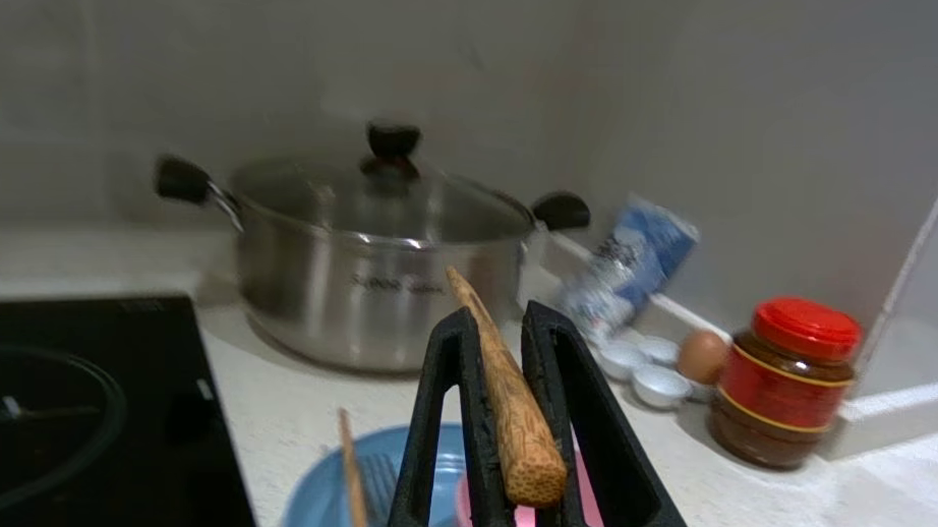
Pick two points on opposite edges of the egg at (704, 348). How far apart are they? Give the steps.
True span ≈ 4.4 cm
Edges: (692, 379), (712, 331)
Span in the image = sqrt((712 - 692)^2 + (379 - 331)^2) = 52 px
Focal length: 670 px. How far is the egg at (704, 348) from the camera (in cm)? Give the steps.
Depth = focal length * true span / span in the image = 670 * 4.4 / 52 = 56.7 cm
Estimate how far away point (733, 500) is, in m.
0.453
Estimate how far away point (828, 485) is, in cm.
48.3
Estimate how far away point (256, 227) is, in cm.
49.6
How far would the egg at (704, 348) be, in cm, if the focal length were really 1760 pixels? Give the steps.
Depth = focal length * true span / span in the image = 1760 * 4.4 / 52 = 148.9 cm
